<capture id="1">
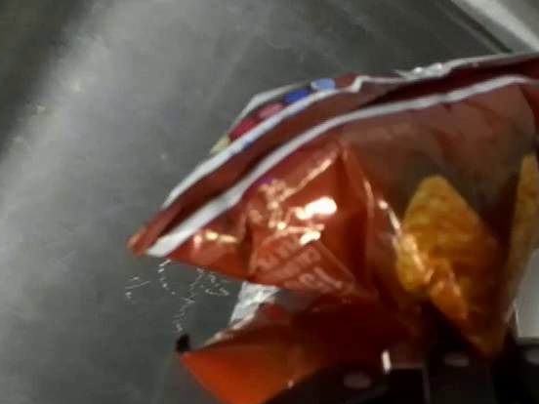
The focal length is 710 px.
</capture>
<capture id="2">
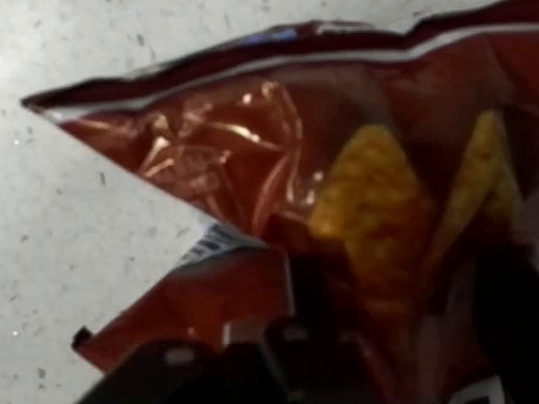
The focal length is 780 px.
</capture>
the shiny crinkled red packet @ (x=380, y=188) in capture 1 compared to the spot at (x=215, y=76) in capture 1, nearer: shiny crinkled red packet @ (x=380, y=188) in capture 1
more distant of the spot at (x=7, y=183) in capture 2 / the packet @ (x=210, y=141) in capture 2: spot at (x=7, y=183) in capture 2
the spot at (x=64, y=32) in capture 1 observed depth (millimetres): 343
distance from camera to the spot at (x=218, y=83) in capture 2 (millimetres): 135
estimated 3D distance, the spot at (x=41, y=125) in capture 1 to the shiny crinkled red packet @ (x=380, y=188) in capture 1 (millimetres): 267
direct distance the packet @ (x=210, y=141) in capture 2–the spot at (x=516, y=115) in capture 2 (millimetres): 56
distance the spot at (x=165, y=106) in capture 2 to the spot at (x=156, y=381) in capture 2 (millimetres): 49
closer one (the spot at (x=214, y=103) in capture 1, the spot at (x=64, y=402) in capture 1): spot at (x=214, y=103) in capture 1
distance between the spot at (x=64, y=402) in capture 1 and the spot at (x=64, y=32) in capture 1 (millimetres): 211
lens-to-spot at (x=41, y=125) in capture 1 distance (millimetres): 359
